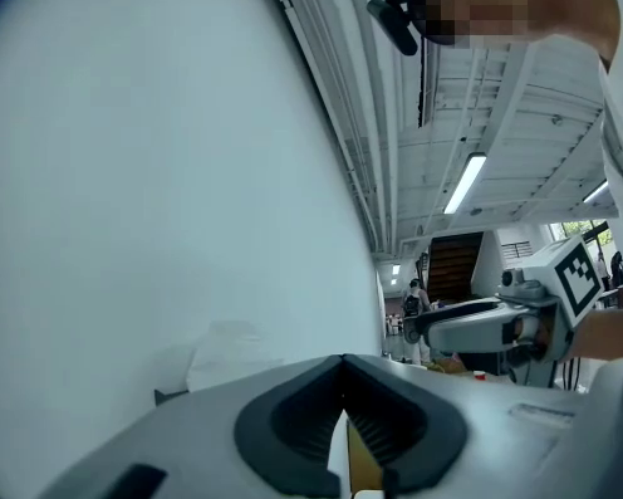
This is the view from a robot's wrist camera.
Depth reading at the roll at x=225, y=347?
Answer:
I'd say 0.26 meters.
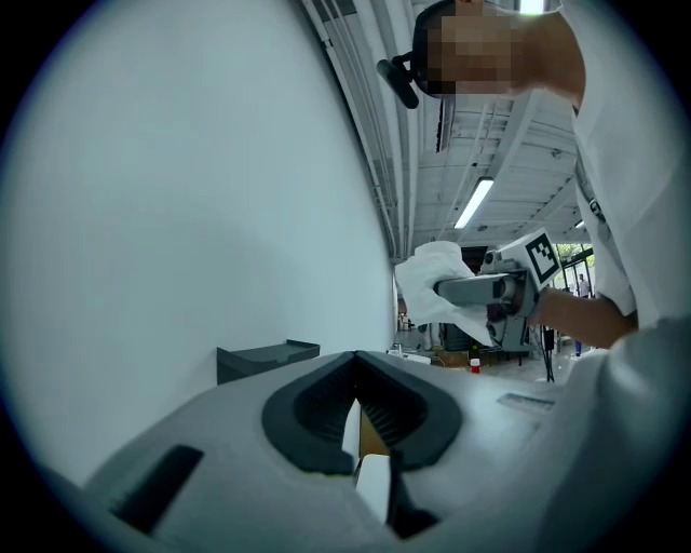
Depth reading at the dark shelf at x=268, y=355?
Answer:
I'd say 0.22 meters.
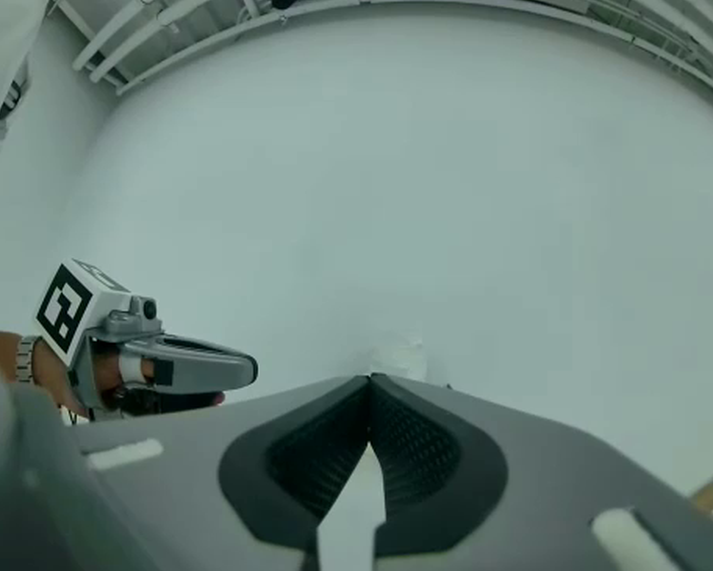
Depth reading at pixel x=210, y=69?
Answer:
I'd say 0.84 meters.
